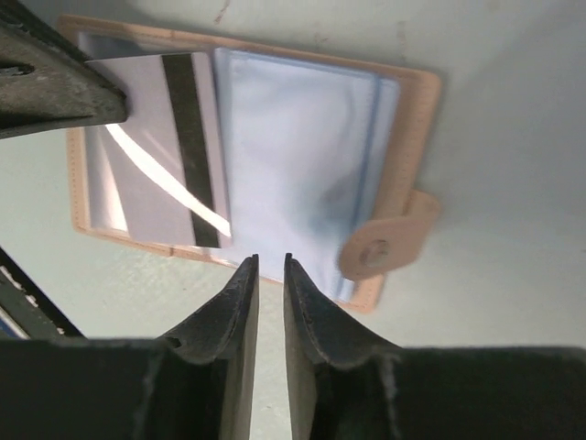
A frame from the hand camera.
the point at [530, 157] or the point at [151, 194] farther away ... the point at [151, 194]
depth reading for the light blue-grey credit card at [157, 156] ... 17 cm
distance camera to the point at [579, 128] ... 12 cm
